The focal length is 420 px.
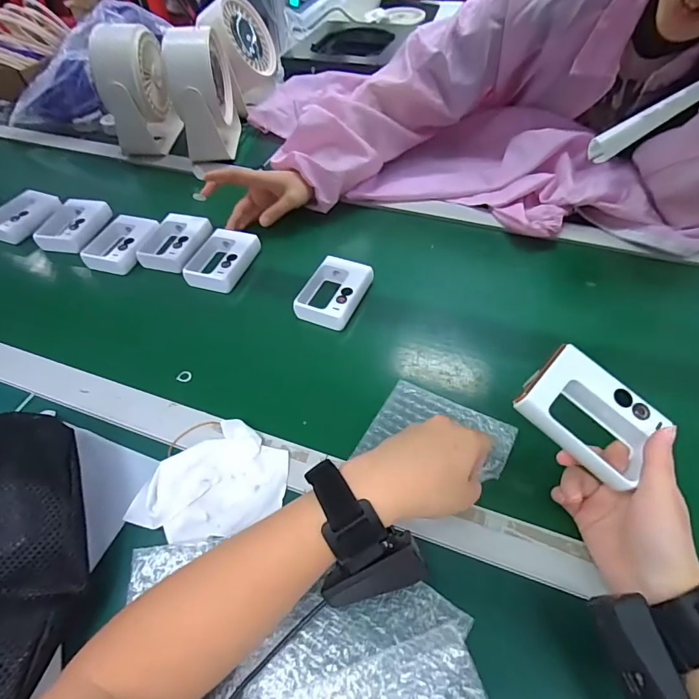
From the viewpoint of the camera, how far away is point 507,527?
0.349 m

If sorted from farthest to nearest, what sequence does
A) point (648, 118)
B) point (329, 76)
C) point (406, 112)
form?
point (329, 76) > point (406, 112) > point (648, 118)

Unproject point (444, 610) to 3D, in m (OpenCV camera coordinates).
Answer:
(0.070, 0.191, 0.311)

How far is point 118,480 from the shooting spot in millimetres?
389

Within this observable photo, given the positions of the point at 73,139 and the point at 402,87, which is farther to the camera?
the point at 73,139

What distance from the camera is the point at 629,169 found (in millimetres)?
615

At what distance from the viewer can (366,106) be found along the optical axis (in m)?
0.617

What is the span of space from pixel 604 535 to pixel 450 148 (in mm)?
603

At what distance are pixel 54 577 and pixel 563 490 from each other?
377 mm

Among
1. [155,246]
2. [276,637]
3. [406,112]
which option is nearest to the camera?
[276,637]

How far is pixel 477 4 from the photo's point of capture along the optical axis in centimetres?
58.0

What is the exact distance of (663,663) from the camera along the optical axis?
0.801 ft

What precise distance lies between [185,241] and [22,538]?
1.259 feet

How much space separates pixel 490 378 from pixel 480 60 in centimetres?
46.8

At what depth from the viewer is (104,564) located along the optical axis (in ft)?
1.117

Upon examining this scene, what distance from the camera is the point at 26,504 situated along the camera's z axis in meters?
0.323

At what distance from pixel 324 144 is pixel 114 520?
1.728ft

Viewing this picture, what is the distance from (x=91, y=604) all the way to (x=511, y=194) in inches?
25.99

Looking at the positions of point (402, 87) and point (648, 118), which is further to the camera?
point (402, 87)

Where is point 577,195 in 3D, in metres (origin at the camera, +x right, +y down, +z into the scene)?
(0.308, -0.207, 0.573)

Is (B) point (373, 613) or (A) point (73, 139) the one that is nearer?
(B) point (373, 613)

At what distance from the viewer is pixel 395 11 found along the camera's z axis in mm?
1132

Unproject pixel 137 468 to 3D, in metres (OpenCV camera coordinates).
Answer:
(-0.211, 0.119, 0.422)
